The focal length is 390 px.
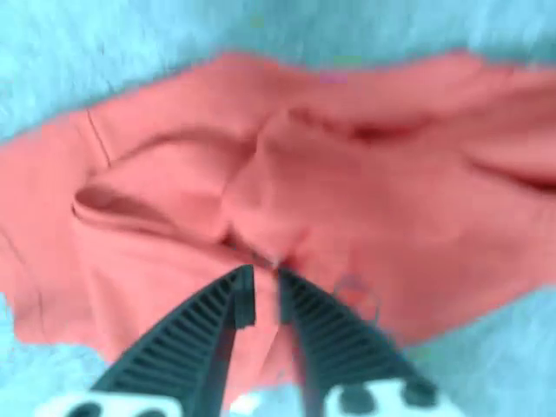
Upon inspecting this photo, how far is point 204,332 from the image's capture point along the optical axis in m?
0.10

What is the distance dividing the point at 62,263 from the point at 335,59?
7.34 inches

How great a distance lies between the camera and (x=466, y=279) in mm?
207

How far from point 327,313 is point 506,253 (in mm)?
143

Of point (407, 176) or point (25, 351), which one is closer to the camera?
point (407, 176)

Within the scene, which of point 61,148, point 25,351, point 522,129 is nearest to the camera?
point 522,129

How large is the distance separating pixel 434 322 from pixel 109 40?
0.730ft

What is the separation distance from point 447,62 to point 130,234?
0.18 m

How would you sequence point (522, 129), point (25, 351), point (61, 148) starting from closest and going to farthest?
point (522, 129) < point (61, 148) < point (25, 351)

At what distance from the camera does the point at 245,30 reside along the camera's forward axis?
0.19m

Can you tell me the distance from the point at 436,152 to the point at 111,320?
19.9cm

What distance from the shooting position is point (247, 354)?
8.76 inches

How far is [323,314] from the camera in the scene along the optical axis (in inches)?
4.13

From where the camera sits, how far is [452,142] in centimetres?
19.2

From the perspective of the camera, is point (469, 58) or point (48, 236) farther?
point (48, 236)

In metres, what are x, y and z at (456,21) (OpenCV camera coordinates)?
(0.084, -0.088, 0.183)

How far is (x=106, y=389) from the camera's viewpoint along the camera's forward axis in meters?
0.08

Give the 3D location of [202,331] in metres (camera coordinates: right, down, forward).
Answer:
(-0.019, 0.031, 0.099)

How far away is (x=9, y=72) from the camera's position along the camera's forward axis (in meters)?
0.20

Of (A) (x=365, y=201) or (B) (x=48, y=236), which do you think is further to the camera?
(B) (x=48, y=236)

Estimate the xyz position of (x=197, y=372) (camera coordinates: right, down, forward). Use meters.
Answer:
(-0.017, 0.036, 0.087)

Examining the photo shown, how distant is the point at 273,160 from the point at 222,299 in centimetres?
9.8

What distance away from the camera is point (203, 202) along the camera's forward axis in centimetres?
21.0
